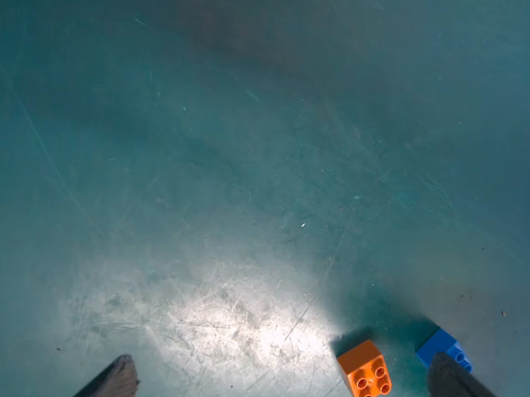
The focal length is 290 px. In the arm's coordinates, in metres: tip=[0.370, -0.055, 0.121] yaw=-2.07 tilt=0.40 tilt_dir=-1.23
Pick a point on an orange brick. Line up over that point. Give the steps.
Orange brick: at (366, 373)
Where the gripper would land: (240, 235)
Offset right in the image ~ 0.091 m
Offset up in the image ~ -0.105 m
Image right, in the arm's axes = (cos(yaw), sin(yaw)) = (cos(-2.07), sin(-2.07)) = (-0.479, -0.878)
Image up, in the arm's axes = (-sin(yaw), cos(yaw)) = (0.878, -0.479)
Move = offset right * image right + offset up * image up = 0.091 * (-0.479, -0.878) + (-0.105) * (0.878, -0.479) = (-0.136, -0.030) m
New position = tip + move = (0.370, -0.055) + (-0.136, -0.030) = (0.234, -0.085) m
Distance to move = sqrt((-0.136)**2 + (-0.030)**2) = 0.139 m
Lined up before moving (within 0.02 m)? 0.139 >= 0.02, so no
